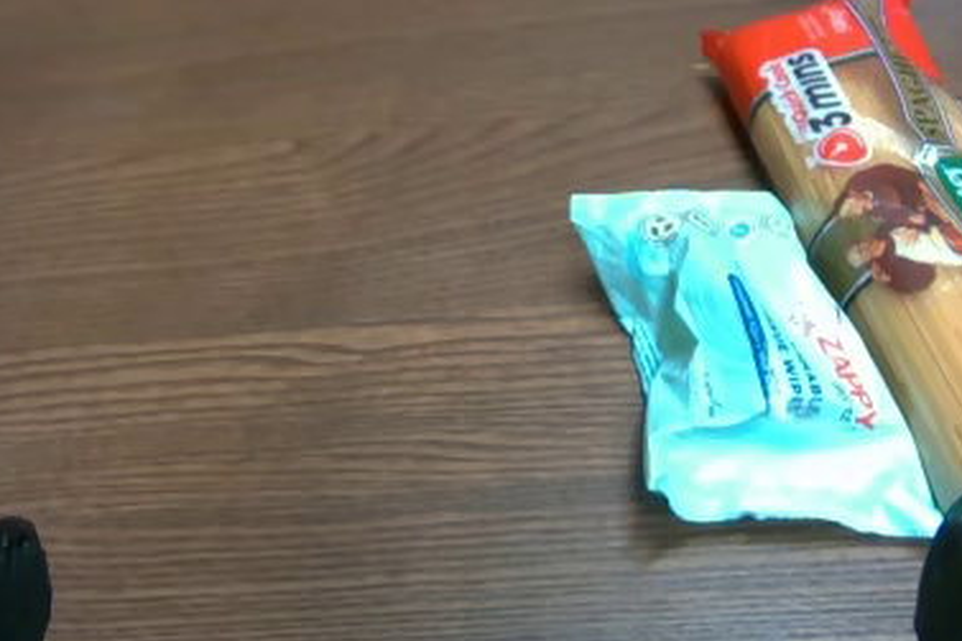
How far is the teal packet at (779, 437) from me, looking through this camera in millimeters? That's 233 mm.
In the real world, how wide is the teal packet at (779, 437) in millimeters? Just about 68 mm.
